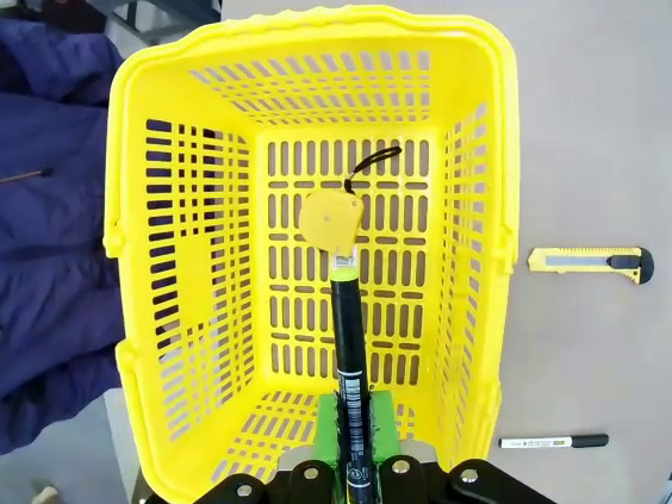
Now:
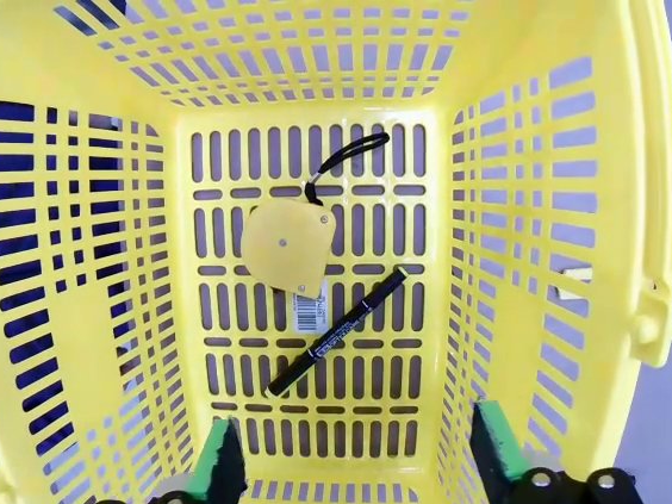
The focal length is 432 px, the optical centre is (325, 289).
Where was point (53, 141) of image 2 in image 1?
[182, 144]
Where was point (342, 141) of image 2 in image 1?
[370, 151]
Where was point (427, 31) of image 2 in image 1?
[409, 86]
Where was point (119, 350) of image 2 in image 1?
[214, 281]
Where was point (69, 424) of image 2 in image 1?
[178, 320]
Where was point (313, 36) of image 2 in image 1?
[342, 89]
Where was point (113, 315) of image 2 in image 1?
[212, 257]
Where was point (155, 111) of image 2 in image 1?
[244, 127]
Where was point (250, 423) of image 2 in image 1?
[298, 350]
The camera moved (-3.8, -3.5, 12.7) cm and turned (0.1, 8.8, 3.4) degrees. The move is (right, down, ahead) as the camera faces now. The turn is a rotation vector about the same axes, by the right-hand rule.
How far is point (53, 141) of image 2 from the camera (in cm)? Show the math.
Same point in image 1: (182, 144)
Lens distortion: too large to triangulate
Depth ≈ 17.1 cm
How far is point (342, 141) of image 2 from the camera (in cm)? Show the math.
Same point in image 1: (370, 151)
Lens distortion: too large to triangulate
Depth ≈ 27.5 cm
